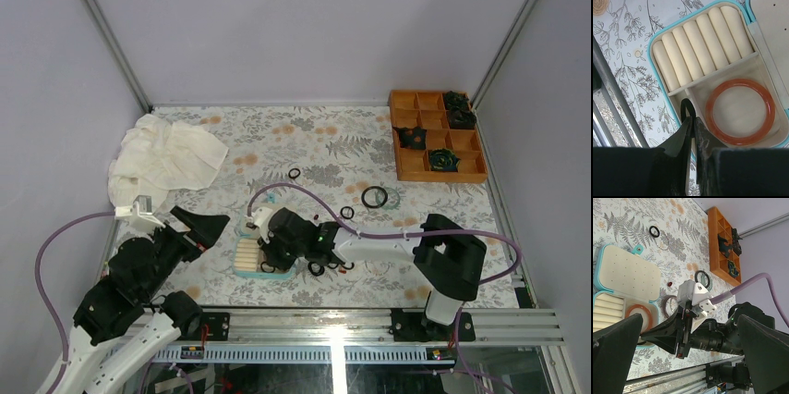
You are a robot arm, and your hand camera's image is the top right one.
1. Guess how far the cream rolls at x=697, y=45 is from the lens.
The depth is 0.167 meters.
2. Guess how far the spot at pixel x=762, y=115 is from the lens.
The depth is 0.175 meters.
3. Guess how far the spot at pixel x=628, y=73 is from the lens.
The depth is 0.223 meters.
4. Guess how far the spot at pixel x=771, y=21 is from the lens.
The depth is 0.149 meters.
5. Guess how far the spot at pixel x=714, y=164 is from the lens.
The depth is 0.035 meters.
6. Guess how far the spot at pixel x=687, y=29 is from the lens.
The depth is 0.168 meters.
